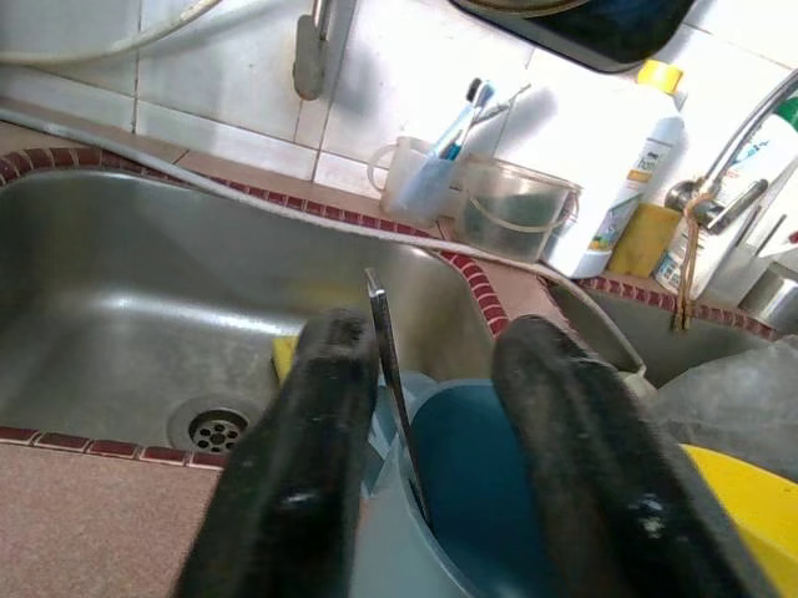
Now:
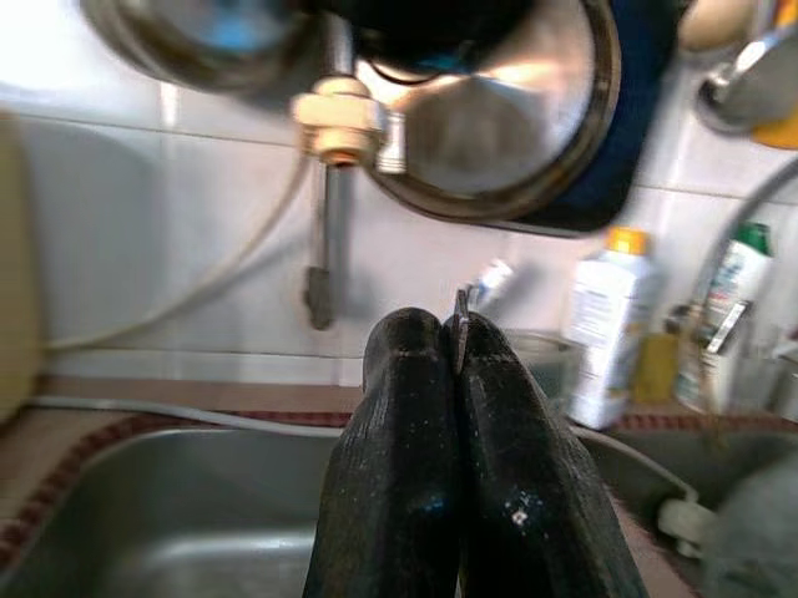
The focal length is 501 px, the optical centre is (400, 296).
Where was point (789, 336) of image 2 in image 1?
[790, 237]
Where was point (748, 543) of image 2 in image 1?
[683, 415]
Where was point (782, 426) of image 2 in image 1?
[749, 325]
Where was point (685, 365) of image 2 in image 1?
[674, 246]
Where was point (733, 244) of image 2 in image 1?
[771, 119]
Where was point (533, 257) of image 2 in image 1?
[551, 86]
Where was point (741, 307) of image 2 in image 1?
[756, 186]
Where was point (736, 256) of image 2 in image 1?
[769, 132]
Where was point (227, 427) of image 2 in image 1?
[188, 186]
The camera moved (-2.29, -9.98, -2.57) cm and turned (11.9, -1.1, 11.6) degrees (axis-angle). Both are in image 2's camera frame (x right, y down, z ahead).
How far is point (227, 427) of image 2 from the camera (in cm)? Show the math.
Same point in image 1: (188, 186)
Lens distortion: small
Corrected for the turn = (188, 186) rotated by (-11.9, 1.1, -11.6) degrees = (195, 334)
Shift in y = 334 - 427 = -93 px
Pixels from centre = 334 - 296 = 38 px
Depth = (focal length × move down - pixels from centre × move ahead) / shift = (501 × (-9.98) - 38 × (-2.57)) / (-93) = (-4999.98 - (-97.66)) / (-93) = -4902.32 / (-93) = 52.7 cm
